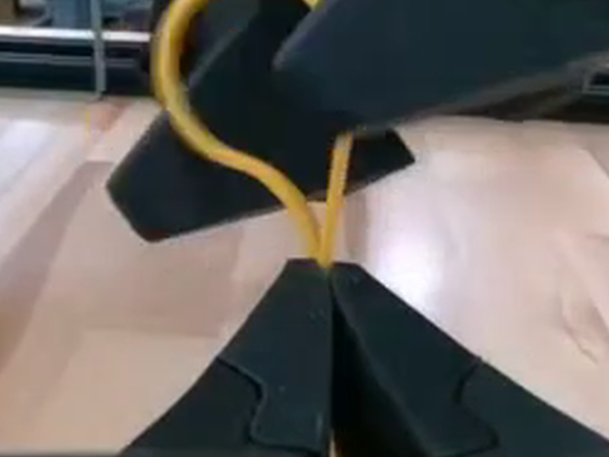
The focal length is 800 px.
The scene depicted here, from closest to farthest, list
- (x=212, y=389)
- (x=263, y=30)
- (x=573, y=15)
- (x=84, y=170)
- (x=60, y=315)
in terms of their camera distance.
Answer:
(x=212, y=389)
(x=573, y=15)
(x=263, y=30)
(x=60, y=315)
(x=84, y=170)

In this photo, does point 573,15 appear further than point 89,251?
No

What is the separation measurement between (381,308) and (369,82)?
0.026m

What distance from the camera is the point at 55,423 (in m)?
0.232

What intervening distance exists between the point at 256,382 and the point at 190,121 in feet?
0.208

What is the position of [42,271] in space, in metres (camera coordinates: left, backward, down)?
(0.104, -0.310, 0.017)

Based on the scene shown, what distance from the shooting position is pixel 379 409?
0.076 meters

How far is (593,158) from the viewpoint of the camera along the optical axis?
45.6cm

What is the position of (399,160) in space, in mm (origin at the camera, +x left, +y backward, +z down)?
(-20, -169, -14)

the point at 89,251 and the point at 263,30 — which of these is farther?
the point at 89,251

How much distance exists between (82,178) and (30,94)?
0.497ft

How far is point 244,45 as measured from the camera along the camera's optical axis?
0.458 feet

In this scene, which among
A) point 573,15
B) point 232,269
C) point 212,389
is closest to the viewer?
point 212,389

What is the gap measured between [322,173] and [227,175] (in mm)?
22

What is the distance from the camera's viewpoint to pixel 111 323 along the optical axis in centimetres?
28.1

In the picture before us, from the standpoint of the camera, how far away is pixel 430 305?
12.03 inches

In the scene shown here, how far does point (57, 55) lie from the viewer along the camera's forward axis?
527mm

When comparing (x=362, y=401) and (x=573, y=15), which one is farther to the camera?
(x=573, y=15)

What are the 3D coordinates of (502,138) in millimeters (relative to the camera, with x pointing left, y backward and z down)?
(-117, -479, -54)

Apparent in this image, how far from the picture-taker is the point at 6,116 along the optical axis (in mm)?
469

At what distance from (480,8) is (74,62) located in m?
0.463

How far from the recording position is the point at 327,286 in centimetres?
9.8
